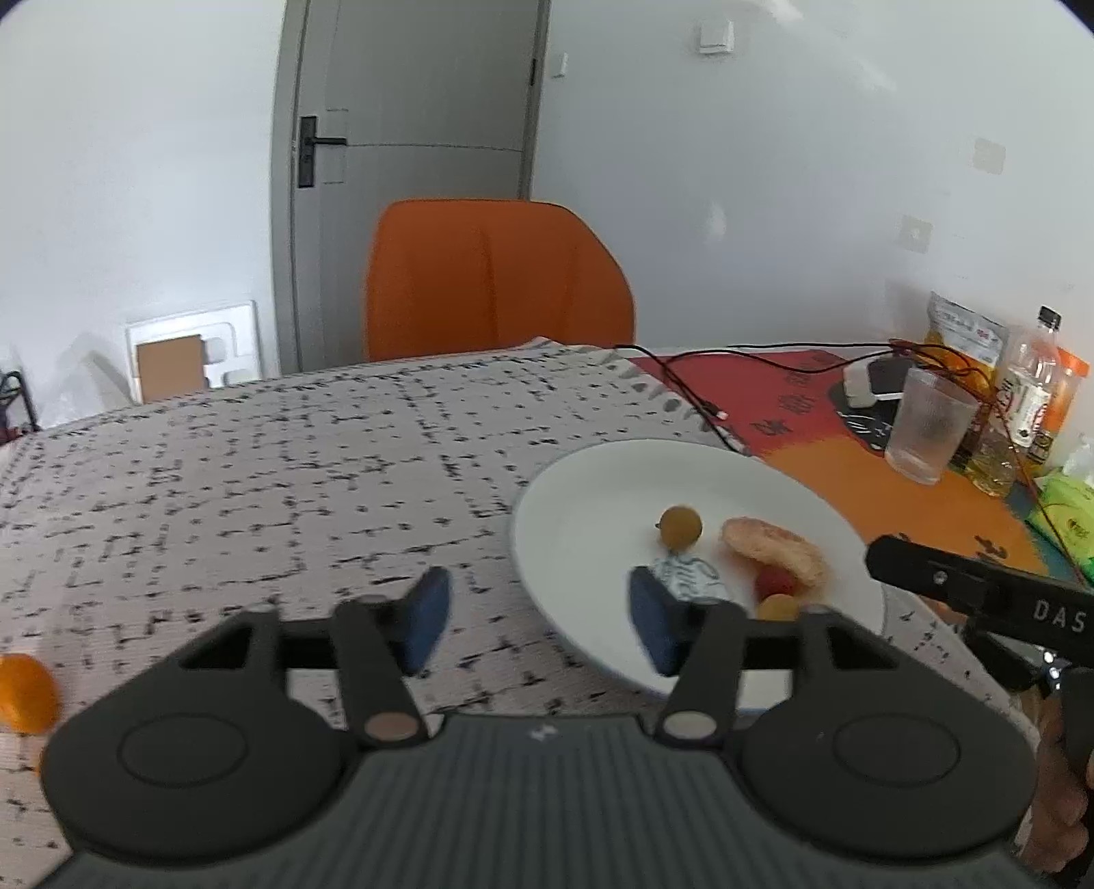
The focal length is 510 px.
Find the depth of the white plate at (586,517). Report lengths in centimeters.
29.4 centimeters.

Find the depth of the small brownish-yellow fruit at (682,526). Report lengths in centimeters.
27.8 centimeters.

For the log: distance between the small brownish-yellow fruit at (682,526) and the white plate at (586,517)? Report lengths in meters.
0.055 meters.

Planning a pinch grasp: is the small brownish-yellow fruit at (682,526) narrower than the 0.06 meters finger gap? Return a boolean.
True

